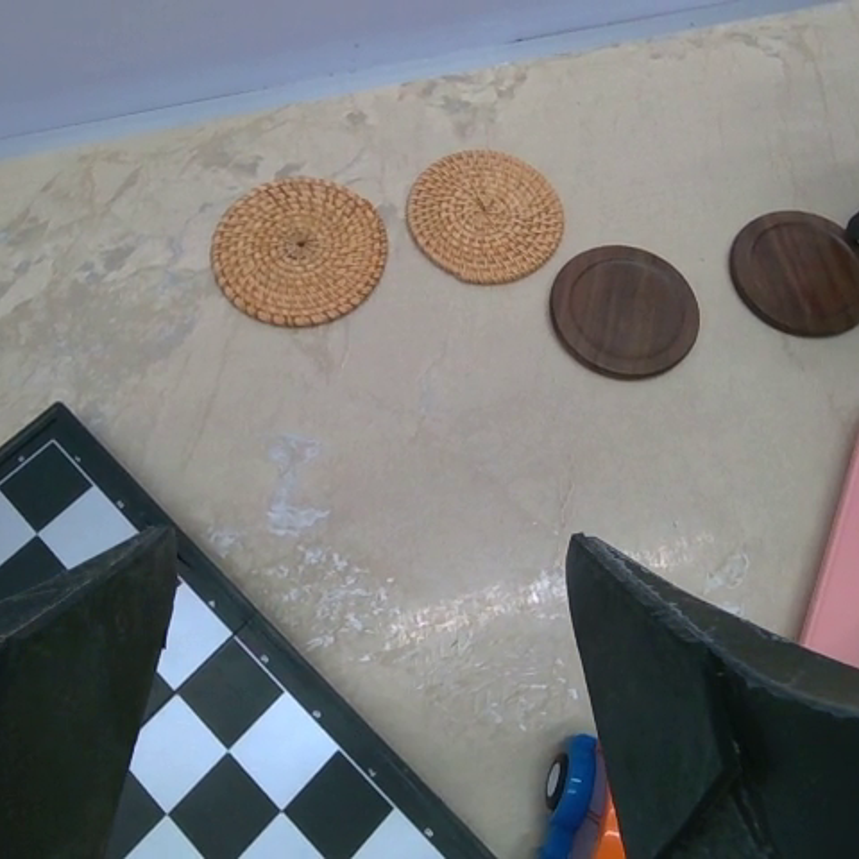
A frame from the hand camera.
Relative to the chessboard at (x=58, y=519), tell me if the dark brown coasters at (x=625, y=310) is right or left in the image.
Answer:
right
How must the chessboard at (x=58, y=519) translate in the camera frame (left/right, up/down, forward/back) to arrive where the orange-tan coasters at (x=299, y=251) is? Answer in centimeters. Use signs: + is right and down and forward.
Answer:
10.9, -15.5, 7.8
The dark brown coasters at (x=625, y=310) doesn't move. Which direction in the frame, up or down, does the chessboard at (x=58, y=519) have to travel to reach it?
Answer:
up
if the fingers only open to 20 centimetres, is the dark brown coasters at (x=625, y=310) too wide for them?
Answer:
no
